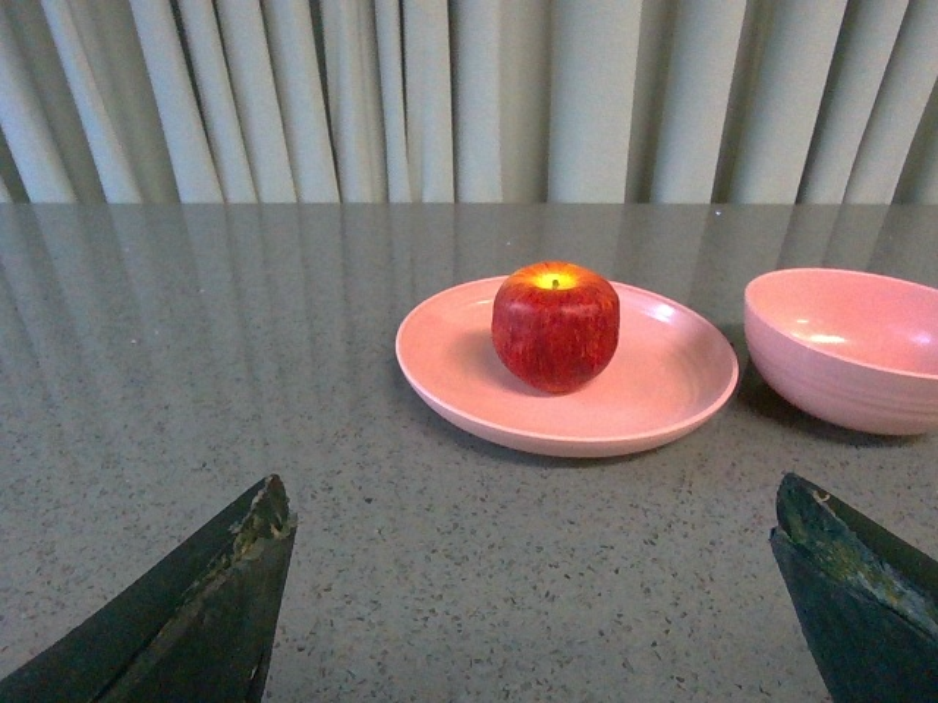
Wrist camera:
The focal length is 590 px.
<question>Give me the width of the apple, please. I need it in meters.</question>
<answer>Approximately 0.069m.</answer>
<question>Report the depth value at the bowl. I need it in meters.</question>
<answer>Approximately 0.371m.</answer>
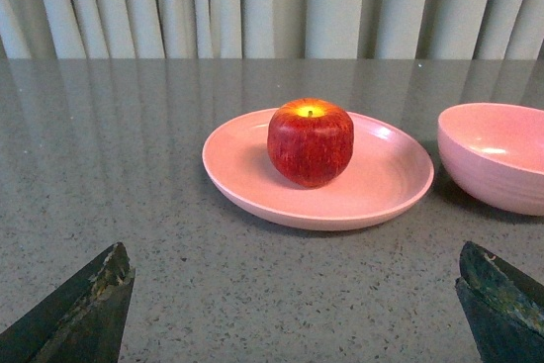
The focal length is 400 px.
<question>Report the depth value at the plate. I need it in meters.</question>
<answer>Approximately 0.331m.</answer>
